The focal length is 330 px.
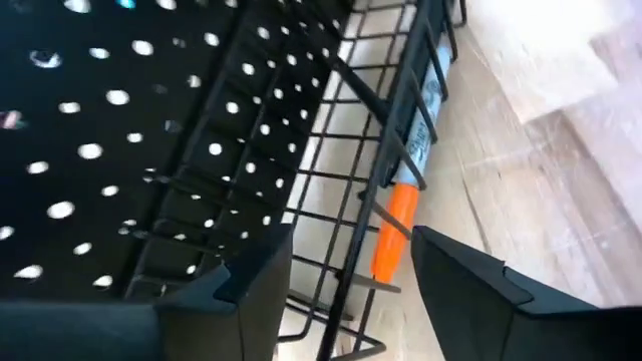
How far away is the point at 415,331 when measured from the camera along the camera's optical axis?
16.5 centimetres

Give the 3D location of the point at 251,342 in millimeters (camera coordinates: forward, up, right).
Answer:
(66, -32, -15)

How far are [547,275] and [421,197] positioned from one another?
0.07 metres

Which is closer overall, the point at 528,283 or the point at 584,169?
the point at 528,283

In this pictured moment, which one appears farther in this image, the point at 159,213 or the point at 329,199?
the point at 329,199

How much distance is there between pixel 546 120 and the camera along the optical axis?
0.17 metres

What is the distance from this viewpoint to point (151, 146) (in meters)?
0.16

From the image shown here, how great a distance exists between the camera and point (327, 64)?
237 mm

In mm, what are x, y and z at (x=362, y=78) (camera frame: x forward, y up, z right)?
(249, 80, 29)

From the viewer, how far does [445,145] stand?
193mm

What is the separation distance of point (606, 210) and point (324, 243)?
5.77 inches

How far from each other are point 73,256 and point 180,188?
5.3cm

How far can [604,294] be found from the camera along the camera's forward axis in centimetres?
13.0

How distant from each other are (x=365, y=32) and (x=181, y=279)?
8.99 inches

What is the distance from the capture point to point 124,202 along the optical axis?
0.15 m

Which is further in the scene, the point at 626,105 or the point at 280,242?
the point at 626,105

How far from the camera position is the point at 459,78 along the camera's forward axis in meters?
0.20
